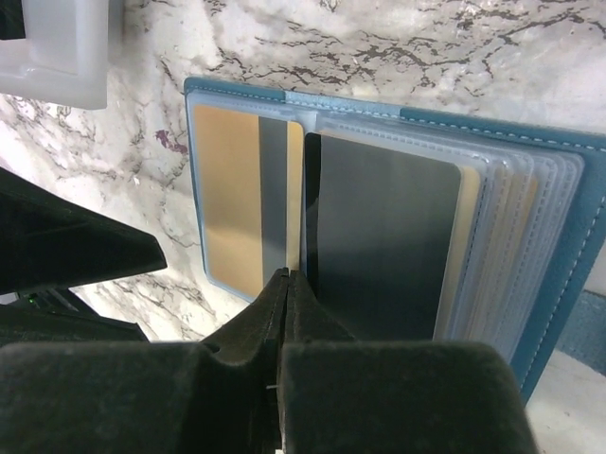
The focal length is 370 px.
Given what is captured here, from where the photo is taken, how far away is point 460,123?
10.2cm

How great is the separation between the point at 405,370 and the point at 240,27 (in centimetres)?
14.0

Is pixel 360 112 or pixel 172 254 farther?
pixel 172 254

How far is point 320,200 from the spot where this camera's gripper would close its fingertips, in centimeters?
4.0

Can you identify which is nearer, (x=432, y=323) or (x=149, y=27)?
(x=432, y=323)

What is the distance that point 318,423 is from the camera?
29 mm

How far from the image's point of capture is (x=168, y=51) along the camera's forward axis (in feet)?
0.538

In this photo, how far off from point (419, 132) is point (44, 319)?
0.121 meters

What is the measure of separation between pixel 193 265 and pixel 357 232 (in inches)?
5.27

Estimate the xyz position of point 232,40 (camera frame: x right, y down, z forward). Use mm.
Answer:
(-28, -73, 141)

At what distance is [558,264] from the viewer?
98mm

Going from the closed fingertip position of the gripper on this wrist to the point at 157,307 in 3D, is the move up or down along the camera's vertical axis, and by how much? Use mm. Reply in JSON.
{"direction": "down", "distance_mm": 38}

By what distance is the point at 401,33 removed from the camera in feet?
0.342

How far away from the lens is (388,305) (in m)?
0.117

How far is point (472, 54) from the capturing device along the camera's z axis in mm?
96

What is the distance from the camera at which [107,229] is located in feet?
0.478

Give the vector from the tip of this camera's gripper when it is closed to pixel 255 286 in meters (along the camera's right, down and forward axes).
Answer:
(-0.018, 0.007, 0.023)

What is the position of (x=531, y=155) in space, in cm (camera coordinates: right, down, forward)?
(5.3, -1.7, 8.7)

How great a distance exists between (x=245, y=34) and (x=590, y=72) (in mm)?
108

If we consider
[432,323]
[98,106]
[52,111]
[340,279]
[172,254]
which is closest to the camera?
[432,323]

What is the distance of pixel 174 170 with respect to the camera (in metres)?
0.195

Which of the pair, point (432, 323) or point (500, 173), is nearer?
point (500, 173)

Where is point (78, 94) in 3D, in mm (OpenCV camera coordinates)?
(-94, -56, 152)

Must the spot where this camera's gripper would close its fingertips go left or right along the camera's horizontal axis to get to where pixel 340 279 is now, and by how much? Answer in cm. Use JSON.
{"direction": "right", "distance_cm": 1.8}

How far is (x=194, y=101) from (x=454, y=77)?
0.099m

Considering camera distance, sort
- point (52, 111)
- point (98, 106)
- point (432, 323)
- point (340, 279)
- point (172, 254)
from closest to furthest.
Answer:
point (432, 323), point (340, 279), point (98, 106), point (172, 254), point (52, 111)

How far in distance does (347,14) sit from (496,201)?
71 millimetres
